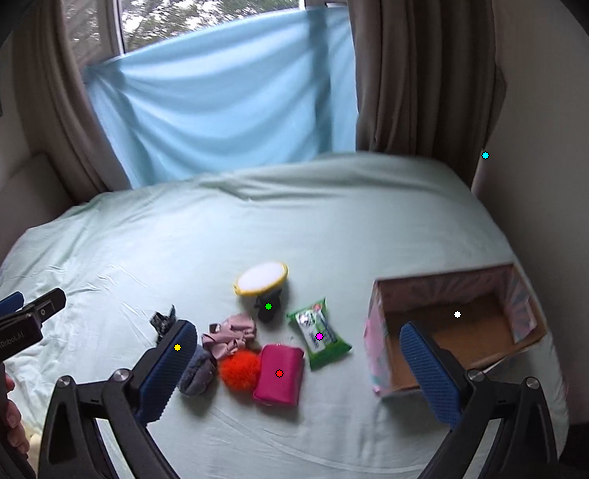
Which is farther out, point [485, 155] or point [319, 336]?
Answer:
Point [485, 155]
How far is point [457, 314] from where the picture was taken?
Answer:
Approximately 0.367 m
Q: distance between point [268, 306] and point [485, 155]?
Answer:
Approximately 0.961 m
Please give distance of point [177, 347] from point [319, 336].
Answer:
Approximately 0.312 m
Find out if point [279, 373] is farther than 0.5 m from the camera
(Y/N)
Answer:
N
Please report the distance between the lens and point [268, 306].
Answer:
Approximately 0.423 m
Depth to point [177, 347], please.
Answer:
Approximately 0.088 m
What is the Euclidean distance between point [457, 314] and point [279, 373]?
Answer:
Approximately 0.342 m
